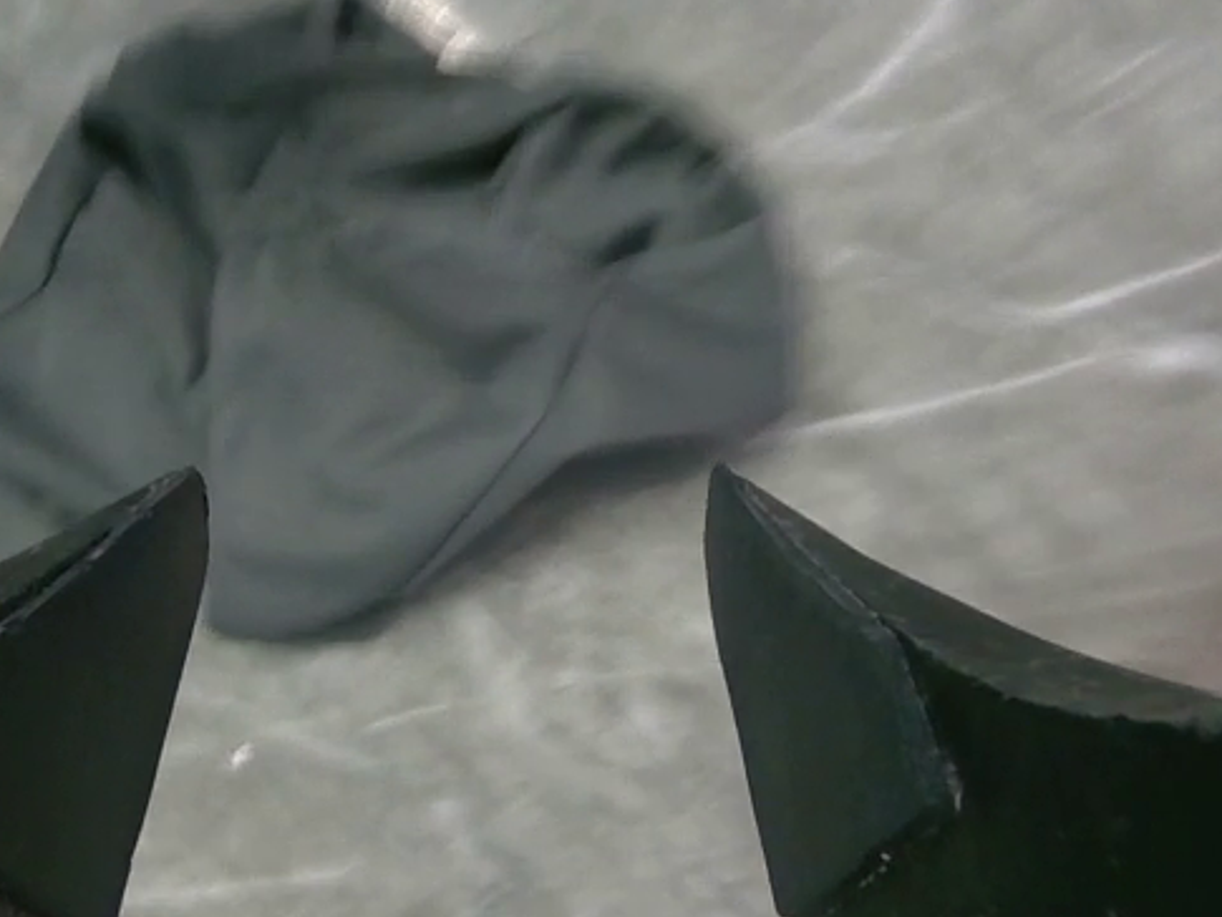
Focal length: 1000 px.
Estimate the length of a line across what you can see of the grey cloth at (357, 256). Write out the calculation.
True span ≈ 24.0 cm
Endpoints: (322, 631), (380, 14)
Span in pixels = √((380 - 322)² + (631 - 14)²) = 620 px
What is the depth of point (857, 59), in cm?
36.8
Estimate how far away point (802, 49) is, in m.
0.372
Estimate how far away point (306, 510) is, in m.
0.332
